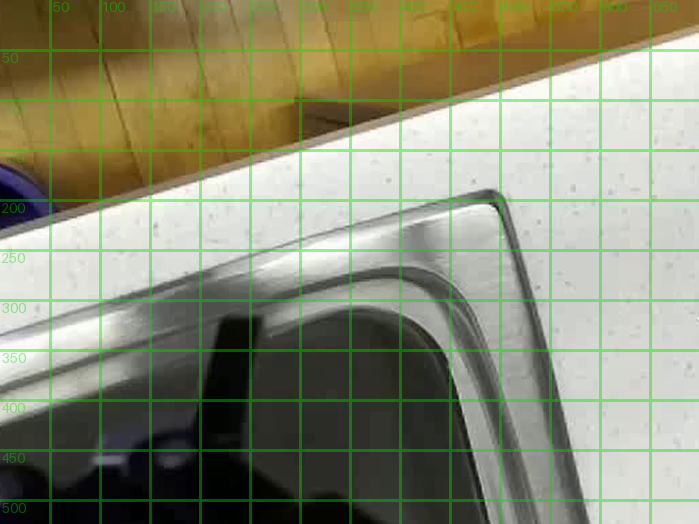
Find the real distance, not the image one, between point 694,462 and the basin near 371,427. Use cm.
Around 18.7 cm, point to point.
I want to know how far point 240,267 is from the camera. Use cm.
Somewhere near 45.2 cm.
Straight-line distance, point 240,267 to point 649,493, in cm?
It comes to 25.3 cm.
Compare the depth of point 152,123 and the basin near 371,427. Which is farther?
Point 152,123 is the farther one.
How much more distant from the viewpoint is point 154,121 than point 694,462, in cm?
73.0 cm behind.
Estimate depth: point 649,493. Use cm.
Point 649,493 sits about 52.8 cm away.
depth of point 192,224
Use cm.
The depth is 44.4 cm.
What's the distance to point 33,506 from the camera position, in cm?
The camera is 10.5 cm from point 33,506.
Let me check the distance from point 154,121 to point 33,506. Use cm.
roughly 119.5 cm
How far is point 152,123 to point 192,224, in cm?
They're about 85.3 cm apart.
